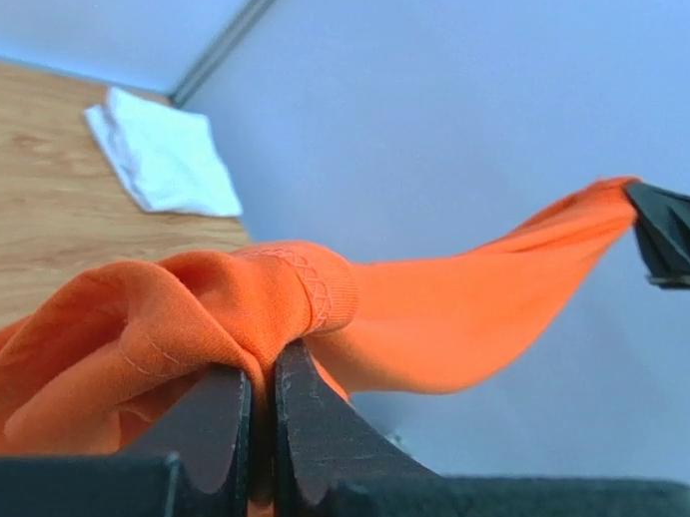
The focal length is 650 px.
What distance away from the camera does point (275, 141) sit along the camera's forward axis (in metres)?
1.131

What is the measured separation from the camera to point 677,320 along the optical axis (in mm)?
853

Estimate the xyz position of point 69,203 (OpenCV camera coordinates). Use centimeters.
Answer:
(-35.5, -7.1, 79.7)

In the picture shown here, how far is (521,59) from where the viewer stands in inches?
36.96

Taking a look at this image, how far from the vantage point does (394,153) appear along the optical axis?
102.9 cm

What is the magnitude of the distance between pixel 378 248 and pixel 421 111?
0.221 metres

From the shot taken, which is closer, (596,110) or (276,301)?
(276,301)

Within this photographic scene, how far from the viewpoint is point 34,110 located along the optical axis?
2.796 ft

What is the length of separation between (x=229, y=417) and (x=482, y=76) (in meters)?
0.947

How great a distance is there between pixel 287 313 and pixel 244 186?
3.464 feet

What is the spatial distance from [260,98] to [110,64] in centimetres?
26.4

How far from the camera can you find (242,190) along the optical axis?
3.806 ft

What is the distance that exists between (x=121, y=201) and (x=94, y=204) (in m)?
0.050

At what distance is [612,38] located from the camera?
887 millimetres

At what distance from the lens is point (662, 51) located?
862mm

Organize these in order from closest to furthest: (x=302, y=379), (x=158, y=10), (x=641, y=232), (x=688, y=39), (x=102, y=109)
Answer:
(x=302, y=379)
(x=641, y=232)
(x=688, y=39)
(x=102, y=109)
(x=158, y=10)

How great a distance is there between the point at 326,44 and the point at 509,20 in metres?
0.299

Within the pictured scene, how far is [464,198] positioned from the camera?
979mm

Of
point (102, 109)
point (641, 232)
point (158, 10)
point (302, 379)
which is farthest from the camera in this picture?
point (158, 10)

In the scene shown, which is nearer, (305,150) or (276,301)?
(276,301)

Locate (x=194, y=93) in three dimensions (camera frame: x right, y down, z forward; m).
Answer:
(-0.290, -0.316, 1.210)

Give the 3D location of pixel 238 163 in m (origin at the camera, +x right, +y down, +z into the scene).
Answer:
(-0.197, -0.173, 1.163)

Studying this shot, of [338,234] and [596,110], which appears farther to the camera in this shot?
[338,234]
